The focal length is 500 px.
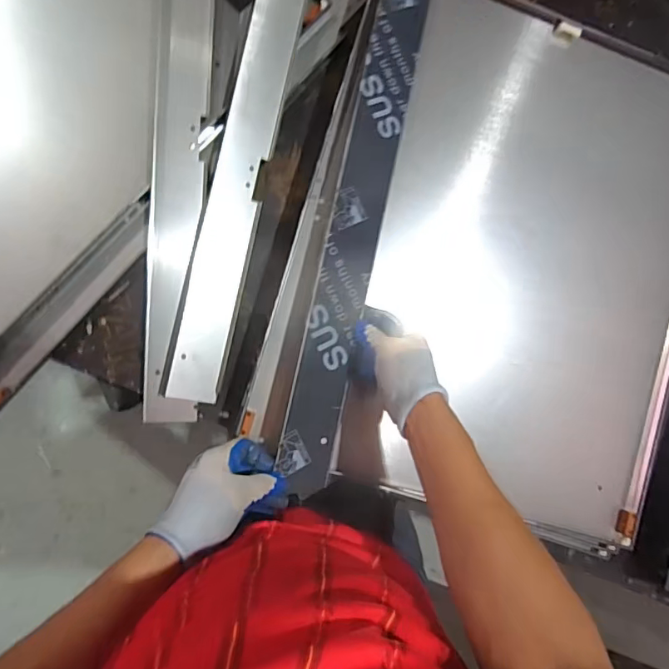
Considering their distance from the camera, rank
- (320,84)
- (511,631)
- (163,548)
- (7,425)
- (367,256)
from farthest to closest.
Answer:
(7,425) → (320,84) → (367,256) → (163,548) → (511,631)

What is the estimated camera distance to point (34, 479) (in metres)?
1.31

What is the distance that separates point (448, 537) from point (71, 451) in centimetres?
119.3

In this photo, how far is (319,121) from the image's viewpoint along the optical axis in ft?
2.30

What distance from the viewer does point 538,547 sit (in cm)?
41.6

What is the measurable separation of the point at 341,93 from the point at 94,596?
0.61m

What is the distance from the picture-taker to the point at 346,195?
60.5cm

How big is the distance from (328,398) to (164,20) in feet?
1.71

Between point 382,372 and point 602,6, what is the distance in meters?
0.70

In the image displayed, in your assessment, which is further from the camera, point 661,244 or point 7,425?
point 7,425

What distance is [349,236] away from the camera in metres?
0.61

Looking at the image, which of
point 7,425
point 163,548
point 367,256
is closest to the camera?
point 163,548

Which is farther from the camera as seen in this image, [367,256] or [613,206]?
[613,206]

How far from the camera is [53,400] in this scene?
1314mm

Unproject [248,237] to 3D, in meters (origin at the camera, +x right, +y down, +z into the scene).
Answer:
(-0.117, -0.132, 0.676)

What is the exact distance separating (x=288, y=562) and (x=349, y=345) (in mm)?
260

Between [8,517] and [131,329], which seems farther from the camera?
[8,517]

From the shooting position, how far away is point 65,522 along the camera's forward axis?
1321 mm

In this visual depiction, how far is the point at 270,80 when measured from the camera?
660 millimetres

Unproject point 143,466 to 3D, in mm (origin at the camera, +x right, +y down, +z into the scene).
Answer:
(-512, 353, 1350)

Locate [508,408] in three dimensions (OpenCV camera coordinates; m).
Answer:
(0.287, 0.122, 0.823)

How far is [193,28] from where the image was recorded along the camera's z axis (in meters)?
0.64

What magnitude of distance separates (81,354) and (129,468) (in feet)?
2.64
